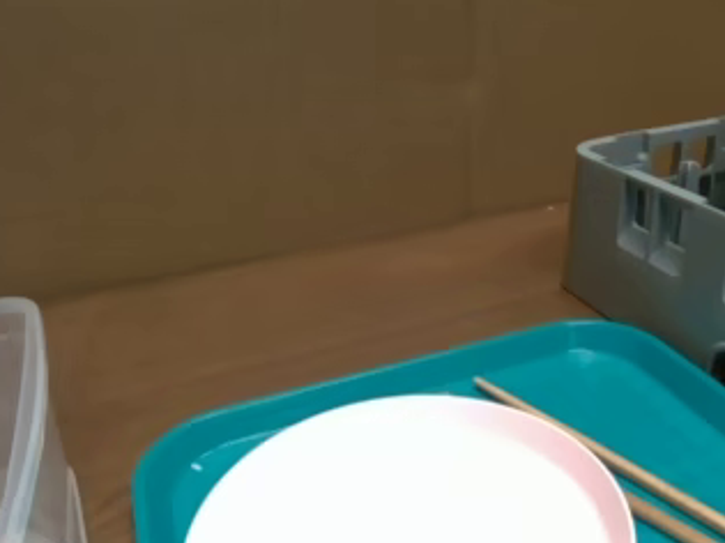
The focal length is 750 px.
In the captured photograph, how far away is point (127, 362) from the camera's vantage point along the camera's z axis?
1.645 ft

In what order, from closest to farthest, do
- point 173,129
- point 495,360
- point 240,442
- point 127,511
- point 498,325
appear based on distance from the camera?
1. point 127,511
2. point 240,442
3. point 495,360
4. point 498,325
5. point 173,129

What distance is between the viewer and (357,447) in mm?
369

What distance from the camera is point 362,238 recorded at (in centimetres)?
65.4

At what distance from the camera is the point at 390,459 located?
0.365m

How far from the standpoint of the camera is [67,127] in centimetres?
55.8

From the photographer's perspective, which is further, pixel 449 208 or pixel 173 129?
pixel 449 208

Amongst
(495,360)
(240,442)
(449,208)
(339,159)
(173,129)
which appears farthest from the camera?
(449,208)

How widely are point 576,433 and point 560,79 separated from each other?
0.379m

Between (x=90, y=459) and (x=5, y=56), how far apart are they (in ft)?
0.929

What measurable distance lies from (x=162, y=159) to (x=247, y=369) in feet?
0.631

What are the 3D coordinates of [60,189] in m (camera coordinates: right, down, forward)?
(-0.215, -0.058, 0.573)

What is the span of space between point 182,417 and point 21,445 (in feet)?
0.632

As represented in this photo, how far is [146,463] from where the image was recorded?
37.4cm

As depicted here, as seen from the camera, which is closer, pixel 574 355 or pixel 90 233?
pixel 574 355

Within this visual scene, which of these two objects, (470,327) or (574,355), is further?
(470,327)

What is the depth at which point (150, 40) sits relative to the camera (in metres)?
0.551

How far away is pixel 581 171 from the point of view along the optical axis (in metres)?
0.503

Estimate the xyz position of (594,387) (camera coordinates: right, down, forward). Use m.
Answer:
(0.135, 0.067, 0.419)

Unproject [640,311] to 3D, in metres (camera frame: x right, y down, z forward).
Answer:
(0.179, 0.026, 0.461)

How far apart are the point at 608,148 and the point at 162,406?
1.108 ft

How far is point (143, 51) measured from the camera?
553 millimetres

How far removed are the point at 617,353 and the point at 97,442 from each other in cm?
30.6
